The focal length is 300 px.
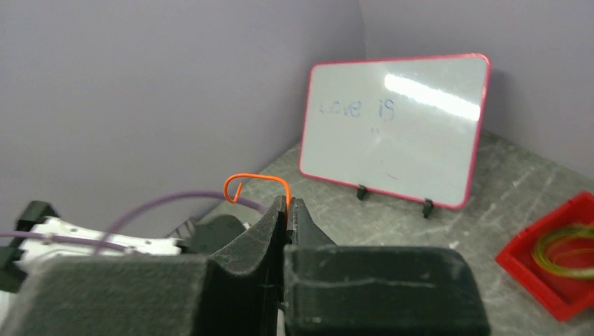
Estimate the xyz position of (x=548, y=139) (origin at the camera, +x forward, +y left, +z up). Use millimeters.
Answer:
(616, -504, 55)

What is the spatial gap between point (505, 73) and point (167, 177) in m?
0.787

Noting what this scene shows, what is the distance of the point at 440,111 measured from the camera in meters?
0.610

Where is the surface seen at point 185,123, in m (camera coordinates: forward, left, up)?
(0.709, 0.274, 0.101)

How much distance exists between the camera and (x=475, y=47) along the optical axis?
0.623 metres

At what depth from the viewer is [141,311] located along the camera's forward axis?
0.099ft

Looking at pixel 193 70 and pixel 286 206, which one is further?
pixel 193 70

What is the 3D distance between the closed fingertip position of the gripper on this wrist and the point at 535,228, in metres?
0.526

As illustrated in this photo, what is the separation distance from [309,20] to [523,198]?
24.64 inches

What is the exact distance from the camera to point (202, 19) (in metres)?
0.618

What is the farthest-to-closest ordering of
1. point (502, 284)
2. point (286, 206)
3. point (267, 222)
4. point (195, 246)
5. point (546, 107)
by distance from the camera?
point (546, 107)
point (502, 284)
point (195, 246)
point (286, 206)
point (267, 222)

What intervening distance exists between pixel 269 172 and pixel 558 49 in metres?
0.680

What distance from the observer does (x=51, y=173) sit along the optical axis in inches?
23.62

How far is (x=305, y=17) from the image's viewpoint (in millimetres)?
751

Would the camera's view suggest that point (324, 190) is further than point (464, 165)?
Yes

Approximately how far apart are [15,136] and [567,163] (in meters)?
1.056

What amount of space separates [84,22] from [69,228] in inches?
14.13

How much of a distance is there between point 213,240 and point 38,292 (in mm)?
320

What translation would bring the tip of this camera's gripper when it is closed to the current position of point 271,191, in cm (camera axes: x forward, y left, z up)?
(68.5, 7.9, -4.9)

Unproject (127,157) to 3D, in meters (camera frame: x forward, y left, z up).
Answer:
(0.671, 0.389, 0.019)

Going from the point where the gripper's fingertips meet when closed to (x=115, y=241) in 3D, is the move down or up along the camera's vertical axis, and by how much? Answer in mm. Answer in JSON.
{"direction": "down", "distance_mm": 78}

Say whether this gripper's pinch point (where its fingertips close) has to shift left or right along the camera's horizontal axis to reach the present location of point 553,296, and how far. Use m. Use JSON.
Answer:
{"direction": "right", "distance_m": 0.389}

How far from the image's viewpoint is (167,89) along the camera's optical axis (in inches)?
25.52

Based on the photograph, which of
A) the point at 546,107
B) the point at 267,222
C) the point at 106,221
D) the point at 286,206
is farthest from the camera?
the point at 106,221

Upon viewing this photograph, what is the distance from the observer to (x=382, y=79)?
0.684 metres

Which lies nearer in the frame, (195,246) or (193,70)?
(195,246)

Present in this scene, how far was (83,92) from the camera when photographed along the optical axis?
22.19 inches
